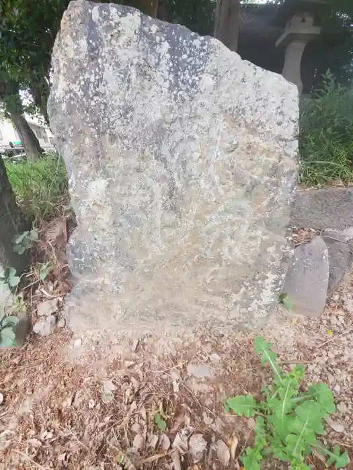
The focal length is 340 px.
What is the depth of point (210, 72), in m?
0.860
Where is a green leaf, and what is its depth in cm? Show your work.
Position in the image: (268, 357)
Endpoints: (257, 337), (282, 383)
Size in pixels = √((282 - 257)² + (383 - 337)²) = 52 px
True size ≈ 15.0 cm
Depth = focal length × true size / size in pixels = 340 × 15.0 / 52 = 98.1 cm
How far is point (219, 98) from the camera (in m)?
0.874
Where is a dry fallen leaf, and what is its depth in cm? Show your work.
Position in the image: (197, 447)
Endpoints: (196, 462), (198, 434)
Size in pixels = √((198 - 196)² + (462 - 434)²) = 28 px
True size ≈ 7.8 cm
Depth = focal length × true size / size in pixels = 340 × 7.8 / 28 = 94.7 cm
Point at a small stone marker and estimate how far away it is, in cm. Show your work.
Position in the image: (308, 278)
Endpoints: (304, 315), (315, 237)
Size in pixels = √((315 - 304)² + (315 - 237)²) = 79 px
True size ≈ 28.7 cm
Depth = focal length × true size / size in pixels = 340 × 28.7 / 79 = 123.5 cm
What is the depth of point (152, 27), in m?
0.834
